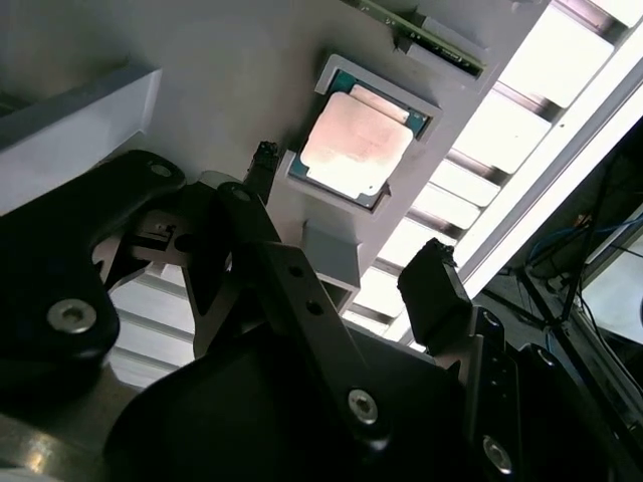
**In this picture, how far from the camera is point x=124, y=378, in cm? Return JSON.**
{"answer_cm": 31.7}

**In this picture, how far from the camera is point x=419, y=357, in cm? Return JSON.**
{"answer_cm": 9.1}

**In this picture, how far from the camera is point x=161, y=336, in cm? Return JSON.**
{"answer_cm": 28.9}

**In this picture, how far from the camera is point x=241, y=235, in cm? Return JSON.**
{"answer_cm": 9.5}

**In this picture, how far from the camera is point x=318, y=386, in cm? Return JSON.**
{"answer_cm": 6.4}

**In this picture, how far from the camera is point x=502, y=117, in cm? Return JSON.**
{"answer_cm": 19.8}

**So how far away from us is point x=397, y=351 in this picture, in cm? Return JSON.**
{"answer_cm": 9.0}

